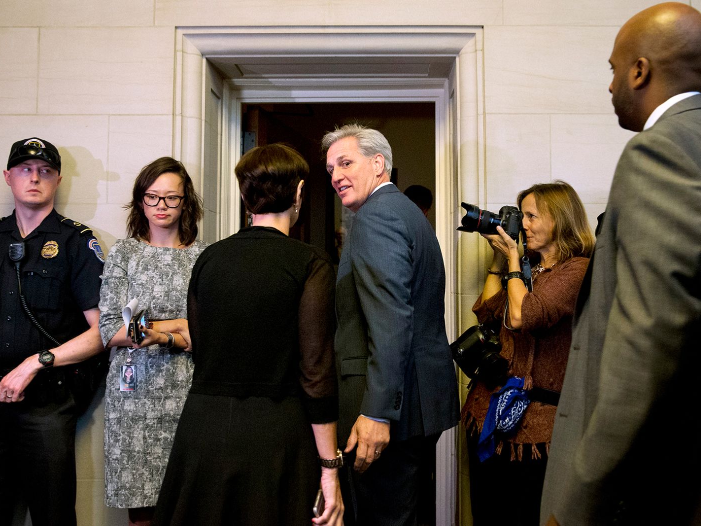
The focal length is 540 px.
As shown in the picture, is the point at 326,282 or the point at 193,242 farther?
the point at 193,242

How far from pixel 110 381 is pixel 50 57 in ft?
5.04

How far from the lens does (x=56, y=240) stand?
2.11 meters

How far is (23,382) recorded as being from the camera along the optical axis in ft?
6.33

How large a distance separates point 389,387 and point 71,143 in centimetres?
188

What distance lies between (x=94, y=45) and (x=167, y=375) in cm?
157

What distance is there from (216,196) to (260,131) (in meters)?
0.49

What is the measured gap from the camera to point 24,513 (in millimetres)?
2307

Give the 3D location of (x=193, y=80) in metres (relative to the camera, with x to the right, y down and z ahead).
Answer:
(-0.72, -0.83, 2.44)

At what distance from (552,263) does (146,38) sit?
6.53 ft

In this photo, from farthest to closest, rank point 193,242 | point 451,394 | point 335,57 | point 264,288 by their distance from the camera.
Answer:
1. point 335,57
2. point 193,242
3. point 451,394
4. point 264,288

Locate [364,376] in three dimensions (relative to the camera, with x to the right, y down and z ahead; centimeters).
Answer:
(4, 32, 153)

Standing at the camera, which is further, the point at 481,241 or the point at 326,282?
the point at 481,241

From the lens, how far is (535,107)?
240 cm

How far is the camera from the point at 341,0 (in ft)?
7.92

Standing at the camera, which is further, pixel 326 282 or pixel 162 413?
pixel 162 413

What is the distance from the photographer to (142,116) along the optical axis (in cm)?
240

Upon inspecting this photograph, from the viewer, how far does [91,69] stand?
2.41 meters

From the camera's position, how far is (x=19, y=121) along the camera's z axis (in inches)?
94.7

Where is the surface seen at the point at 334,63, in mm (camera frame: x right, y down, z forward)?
(-78, -964, 2593)

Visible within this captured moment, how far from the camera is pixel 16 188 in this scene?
83.6 inches

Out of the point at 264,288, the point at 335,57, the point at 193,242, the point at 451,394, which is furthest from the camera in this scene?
the point at 335,57

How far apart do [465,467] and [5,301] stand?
2018 mm
